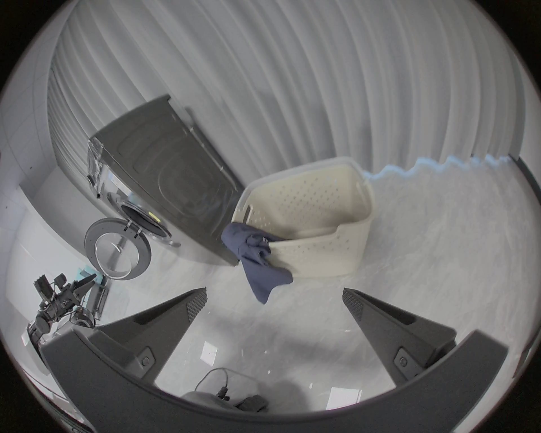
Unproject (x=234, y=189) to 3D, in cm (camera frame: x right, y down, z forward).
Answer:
(-20.3, -15.3, 82.7)

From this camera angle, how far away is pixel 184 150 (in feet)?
1.796

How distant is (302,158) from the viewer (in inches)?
29.22

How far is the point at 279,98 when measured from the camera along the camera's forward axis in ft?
1.726

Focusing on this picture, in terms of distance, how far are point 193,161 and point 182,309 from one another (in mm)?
663

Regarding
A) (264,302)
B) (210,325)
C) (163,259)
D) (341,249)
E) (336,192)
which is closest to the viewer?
(341,249)

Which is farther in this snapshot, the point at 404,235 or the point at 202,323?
the point at 202,323

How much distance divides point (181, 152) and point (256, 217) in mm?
426

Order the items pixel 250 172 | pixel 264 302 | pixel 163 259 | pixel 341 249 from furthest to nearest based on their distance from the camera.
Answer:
1. pixel 163 259
2. pixel 250 172
3. pixel 264 302
4. pixel 341 249

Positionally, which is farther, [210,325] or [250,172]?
[250,172]

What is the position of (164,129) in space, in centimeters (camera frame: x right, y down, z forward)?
(-42.5, -34.7, 45.6)

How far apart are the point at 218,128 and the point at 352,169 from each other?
727 millimetres

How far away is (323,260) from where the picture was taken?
0.400m

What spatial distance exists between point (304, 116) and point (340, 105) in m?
0.175

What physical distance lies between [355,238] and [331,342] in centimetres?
38.7

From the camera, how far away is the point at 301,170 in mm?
465

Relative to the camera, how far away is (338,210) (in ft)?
1.824

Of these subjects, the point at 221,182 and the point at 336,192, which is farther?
the point at 221,182

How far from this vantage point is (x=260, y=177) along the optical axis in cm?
99.0

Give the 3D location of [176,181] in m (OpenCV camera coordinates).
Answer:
(-0.368, -0.132, 0.510)

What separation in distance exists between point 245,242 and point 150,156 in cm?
47.0

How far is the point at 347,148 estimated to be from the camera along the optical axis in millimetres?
640

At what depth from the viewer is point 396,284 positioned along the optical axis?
15.24 inches
